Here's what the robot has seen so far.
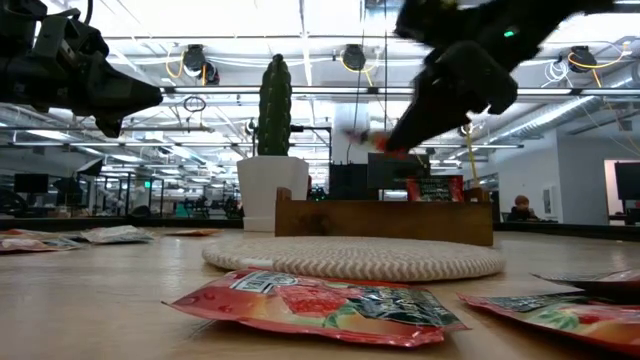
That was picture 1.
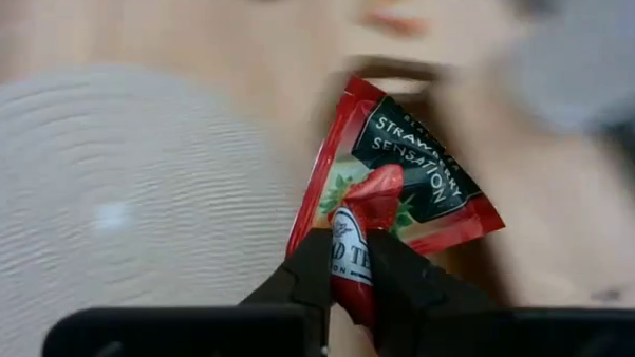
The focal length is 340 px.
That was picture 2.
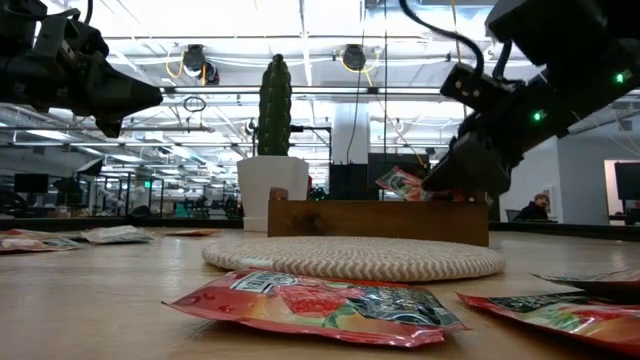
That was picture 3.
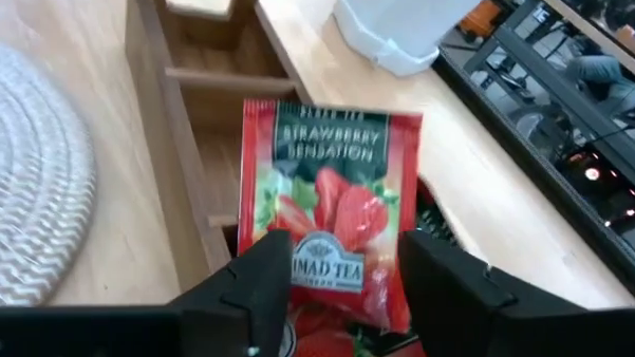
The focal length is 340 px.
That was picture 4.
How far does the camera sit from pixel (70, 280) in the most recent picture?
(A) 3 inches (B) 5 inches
(B) 5 inches
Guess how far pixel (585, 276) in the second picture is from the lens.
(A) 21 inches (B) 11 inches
(B) 11 inches
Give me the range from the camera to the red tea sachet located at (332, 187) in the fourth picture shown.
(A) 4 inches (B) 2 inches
(A) 4 inches
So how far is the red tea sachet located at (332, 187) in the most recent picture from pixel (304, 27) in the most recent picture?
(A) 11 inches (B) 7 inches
(A) 11 inches
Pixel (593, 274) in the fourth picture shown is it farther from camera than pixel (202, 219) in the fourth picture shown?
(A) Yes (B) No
(A) Yes
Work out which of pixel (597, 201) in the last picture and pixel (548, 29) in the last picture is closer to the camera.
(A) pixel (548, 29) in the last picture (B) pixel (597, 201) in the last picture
(B) pixel (597, 201) in the last picture
